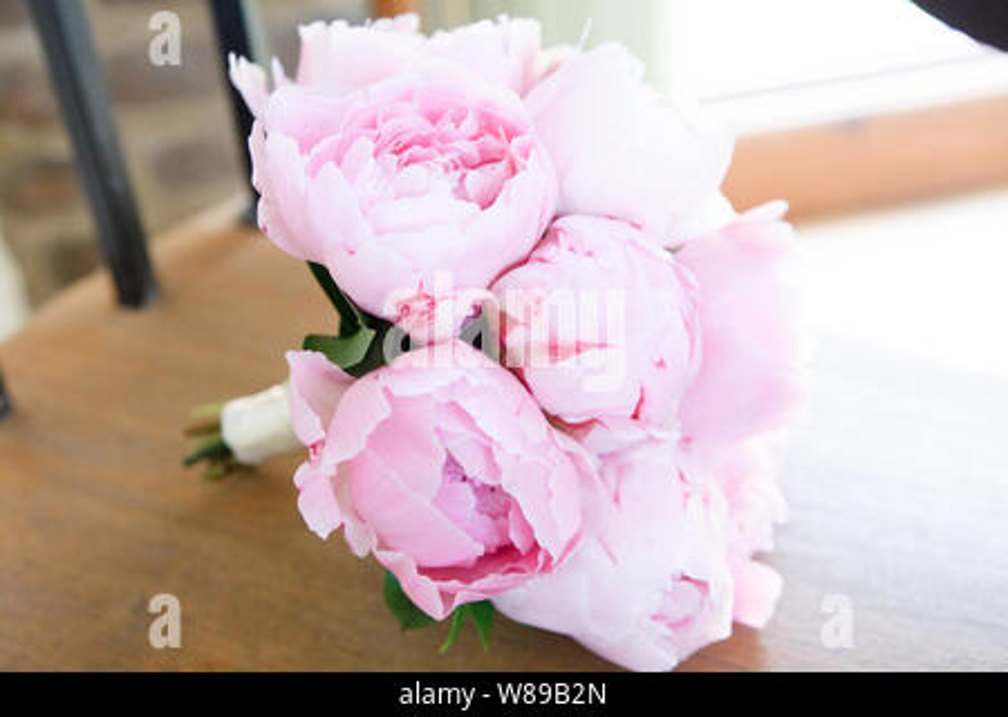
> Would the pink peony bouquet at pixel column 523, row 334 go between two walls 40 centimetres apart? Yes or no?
yes
